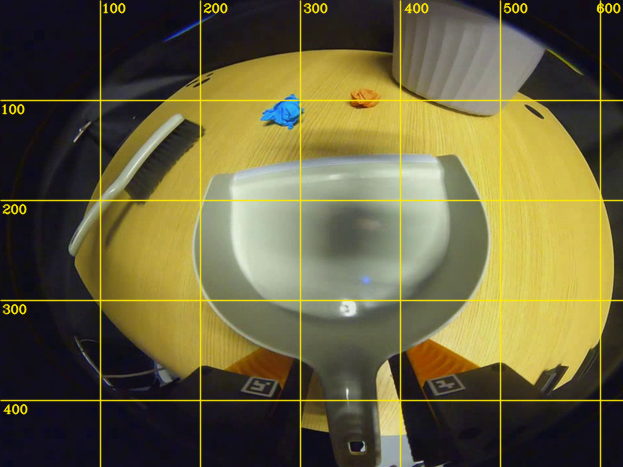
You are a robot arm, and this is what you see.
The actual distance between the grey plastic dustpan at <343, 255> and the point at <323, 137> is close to 137 millimeters.
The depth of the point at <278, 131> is 209 millimeters.
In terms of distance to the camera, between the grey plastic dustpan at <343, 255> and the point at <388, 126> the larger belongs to the point at <388, 126>.
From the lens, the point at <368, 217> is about 151 millimeters away.
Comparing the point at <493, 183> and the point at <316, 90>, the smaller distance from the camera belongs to the point at <493, 183>.
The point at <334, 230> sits 155 millimeters from the camera.
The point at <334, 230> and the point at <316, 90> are 234 millimeters apart.
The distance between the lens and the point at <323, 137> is 195 millimeters.
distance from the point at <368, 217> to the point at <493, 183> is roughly 147 millimeters
